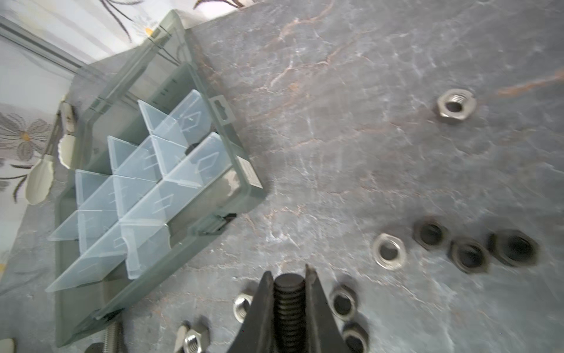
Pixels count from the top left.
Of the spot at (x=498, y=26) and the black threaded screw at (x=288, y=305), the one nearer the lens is the black threaded screw at (x=288, y=305).
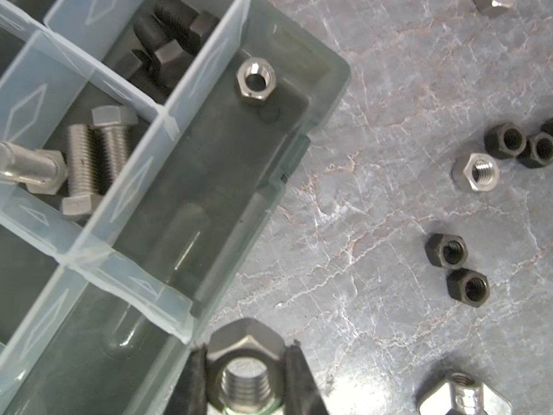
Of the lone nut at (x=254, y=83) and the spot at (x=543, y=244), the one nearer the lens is the lone nut at (x=254, y=83).
